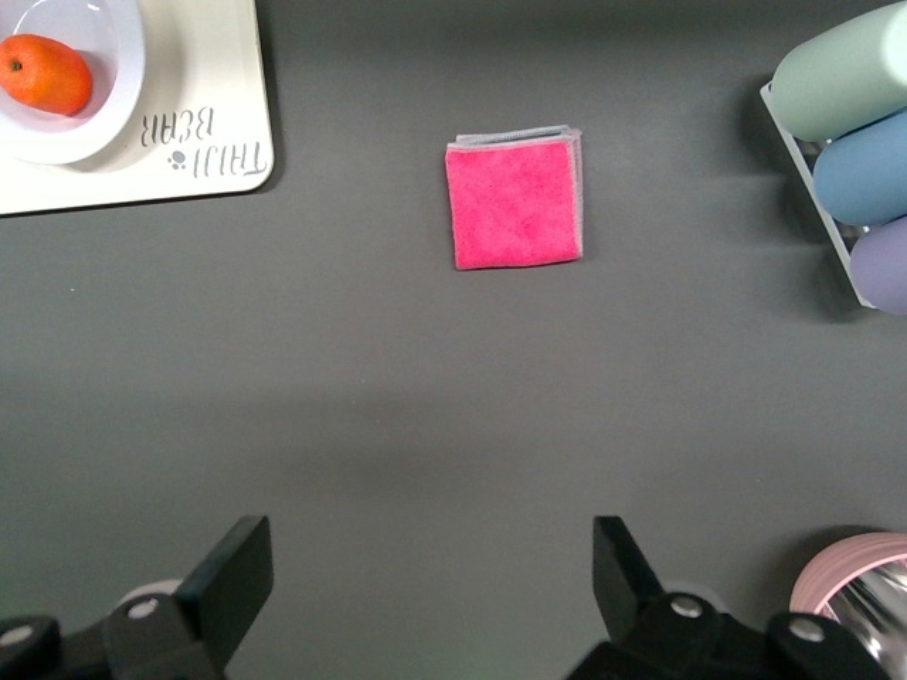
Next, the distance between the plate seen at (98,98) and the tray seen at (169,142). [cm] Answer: 8.6 cm or so.
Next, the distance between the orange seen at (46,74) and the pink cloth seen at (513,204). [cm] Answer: 45.3 cm or so.
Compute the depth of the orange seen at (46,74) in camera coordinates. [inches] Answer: 20.0 in or so.
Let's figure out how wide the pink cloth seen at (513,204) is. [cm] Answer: I'd estimate 12.2 cm.
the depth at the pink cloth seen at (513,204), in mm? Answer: Somewhere near 511 mm.
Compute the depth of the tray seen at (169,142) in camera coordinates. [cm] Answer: 55.8 cm.
